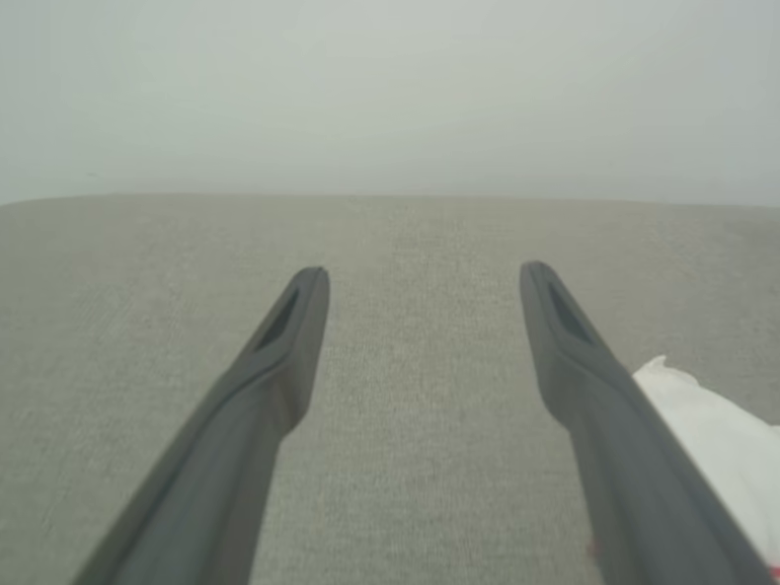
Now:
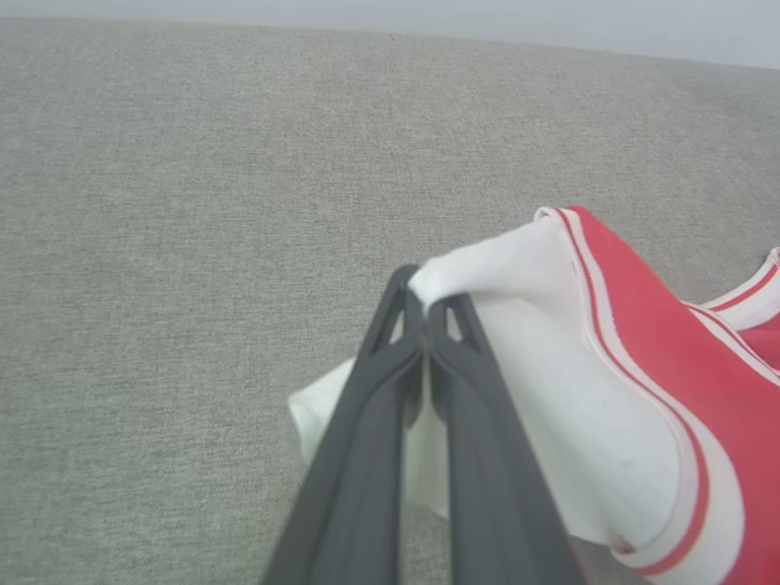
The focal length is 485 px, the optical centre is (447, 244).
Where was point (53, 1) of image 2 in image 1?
[186, 179]
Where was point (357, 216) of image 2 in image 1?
[429, 356]
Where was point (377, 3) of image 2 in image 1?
[447, 171]
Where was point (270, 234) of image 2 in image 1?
[352, 372]
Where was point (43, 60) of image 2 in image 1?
[180, 227]
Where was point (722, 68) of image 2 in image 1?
[773, 212]
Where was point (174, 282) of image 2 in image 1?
hidden
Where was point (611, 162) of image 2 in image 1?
[667, 304]
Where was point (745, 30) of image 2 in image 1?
out of view
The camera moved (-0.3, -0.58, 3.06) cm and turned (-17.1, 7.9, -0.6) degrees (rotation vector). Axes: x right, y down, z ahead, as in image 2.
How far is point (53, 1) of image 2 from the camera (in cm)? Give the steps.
Match in image 1: (186, 179)
Lens distortion: too large to triangulate
Estimated depth ≈ 48.7 cm
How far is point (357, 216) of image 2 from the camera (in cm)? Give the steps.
Match in image 1: (429, 356)
Lens distortion: small
Corrected for the turn = (429, 356) rotated by (17.1, -7.9, 0.6) degrees = (362, 209)
Disparity in y = 209 - 216 = -7 px, too small to triangulate
Estimated depth ≈ 25.8 cm
